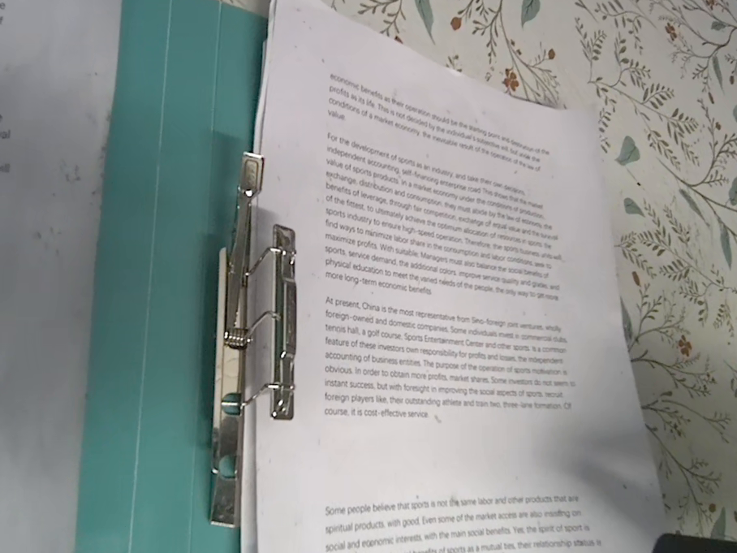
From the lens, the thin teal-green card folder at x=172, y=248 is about 20.6 centimeters away.
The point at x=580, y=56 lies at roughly 39.8 centimeters from the camera.
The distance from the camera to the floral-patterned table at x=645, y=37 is 45.6 centimeters.
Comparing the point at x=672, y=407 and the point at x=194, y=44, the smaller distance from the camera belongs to the point at x=194, y=44.
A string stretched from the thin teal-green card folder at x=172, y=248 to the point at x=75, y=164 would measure 4.3 centimeters.
